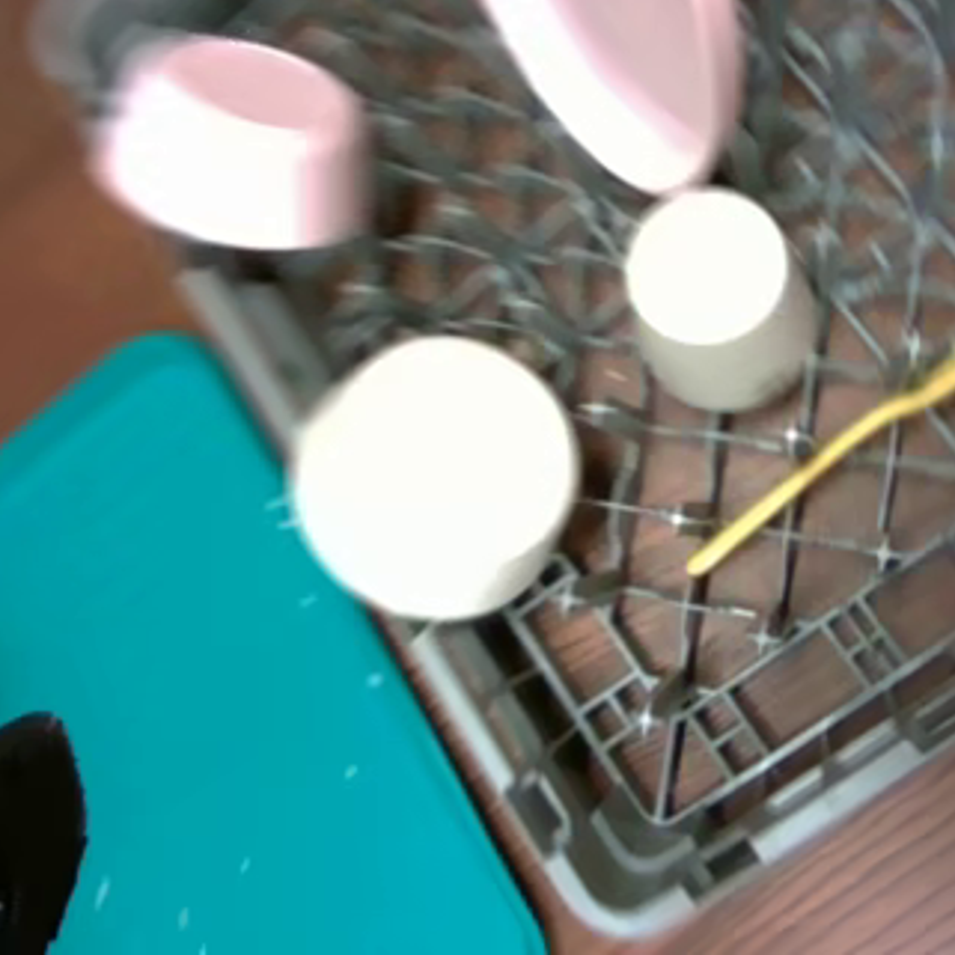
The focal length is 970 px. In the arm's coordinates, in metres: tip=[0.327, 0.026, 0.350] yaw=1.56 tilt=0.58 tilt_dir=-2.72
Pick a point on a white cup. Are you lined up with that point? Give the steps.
White cup: at (712, 281)
Spot straight below the gripper: (750, 563)
Gap right in the image: about -0.005 m
Gap up in the image: about 0.106 m
Image right, in the arm's axes = (cos(yaw), sin(yaw)) = (cos(1.56), sin(1.56)) = (0.011, 1.000)
Image up, in the arm's axes = (-sin(yaw), cos(yaw)) = (-1.000, 0.011)
Move = gap right * image right + gap up * image up = -0.005 * (0.011, 1.000) + 0.106 * (-1.000, 0.011) = (-0.106, -0.004) m
New position = tip + move = (0.327, 0.026) + (-0.106, -0.004) = (0.221, 0.022) m
Distance to move = sqrt((-0.106)^2 + (-0.004)^2) = 0.106 m
Lined up (within 0.02 m)? 0.106 >= 0.02, so no
